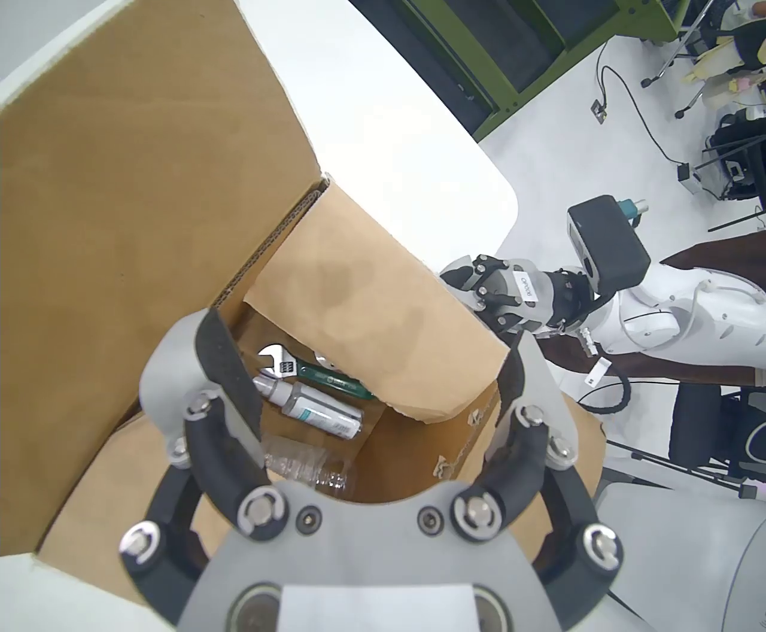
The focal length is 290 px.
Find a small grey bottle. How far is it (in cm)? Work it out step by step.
Location: (312, 410)
Edges: (300, 421), (313, 388)
Size in pixels = sqrt((313 - 300)**2 + (421 - 388)**2) = 35 px
Real size ~ 4.0 cm
Depth = focal length * real size / size in pixels = 290 * 4.0 / 35 = 33.1 cm
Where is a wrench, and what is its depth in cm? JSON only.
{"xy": [281, 361], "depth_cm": 32.5}
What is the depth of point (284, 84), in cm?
35.1
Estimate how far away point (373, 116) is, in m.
0.397
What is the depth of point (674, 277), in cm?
27.2
